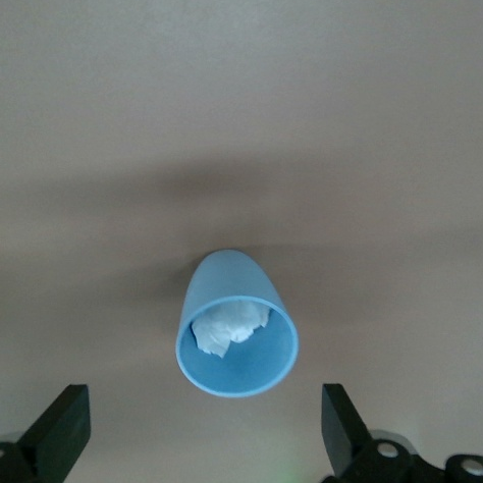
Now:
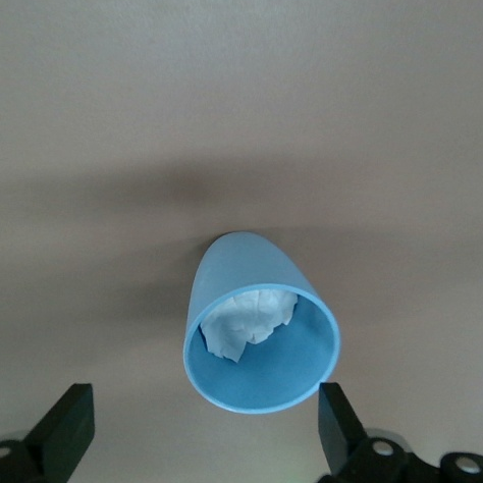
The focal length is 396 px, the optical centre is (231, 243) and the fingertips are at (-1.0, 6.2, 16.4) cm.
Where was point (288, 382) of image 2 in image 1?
[261, 372]
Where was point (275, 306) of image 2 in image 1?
[254, 311]
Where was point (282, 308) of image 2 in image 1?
[260, 313]
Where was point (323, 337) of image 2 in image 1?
[287, 337]
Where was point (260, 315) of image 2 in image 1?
[241, 319]
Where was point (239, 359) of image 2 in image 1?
[224, 354]
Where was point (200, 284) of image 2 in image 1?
[190, 294]
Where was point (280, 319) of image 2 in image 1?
[258, 322]
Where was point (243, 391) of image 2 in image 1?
[225, 379]
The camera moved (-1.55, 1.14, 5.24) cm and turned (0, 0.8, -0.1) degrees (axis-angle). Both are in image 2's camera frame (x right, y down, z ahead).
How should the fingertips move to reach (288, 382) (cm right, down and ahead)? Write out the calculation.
Match in image 1: (261, 372)
Lens distortion: small
With the camera's turn undone = (261, 372) rotated by (0, -0.8, 0.1) degrees = (255, 372)
Parallax in x = 255 - 288 = -33 px
Pixels from centre = 255 - 231 = 24 px
Depth = (focal length * move right - pixels from centre * move ahead) / parallax = (396 * (-1.55) - 24 * 5.24) / (-33) = (-613.8 - 125.76) / (-33) = -739.56 / (-33) = 22.4 cm
Right of the camera = (x - centre x) * depth / focal length = (288 - 231) * 22.4 / 396 = 3.2 cm
Down from the camera = (y - centre y) * depth / focal length = (382 - 243) * 22.4 / 396 = 7.9 cm
From the fingertips = (right, down, depth) - fingertips = (3.2, 7.9, 22.4) - (-1.0, 6.2, 16.4) = (4.2, 1.7, 6.0) cm
If I closed now, would that point be between the fingertips? no
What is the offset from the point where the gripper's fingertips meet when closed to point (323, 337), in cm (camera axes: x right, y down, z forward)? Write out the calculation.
Match in image 1: (287, 337)
Lens distortion: small
With the camera's turn undone = (287, 337) rotated by (0, -0.8, 0.1) degrees = (281, 337)
Parallax in x = 281 - 323 = -42 px
Pixels from centre = 281 - 231 = 50 px
Depth = (focal length * move right - pixels from centre * move ahead) / parallax = (396 * (-1.55) - 50 * 5.24) / (-42) = (-613.8 - 262) / (-42) = -875.8 / (-42) = 20.9 cm
Right of the camera = (x - centre x) * depth / focal length = (323 - 231) * 20.9 / 396 = 4.9 cm
Down from the camera = (y - centre y) * depth / focal length = (337 - 243) * 20.9 / 396 = 5.0 cm
From the fingertips = (right, down, depth) - fingertips = (4.9, 5.0, 20.9) - (-1.0, 6.2, 16.4) = (5.9, -1.2, 4.5) cm
If I closed now, would that point be between the fingertips? no
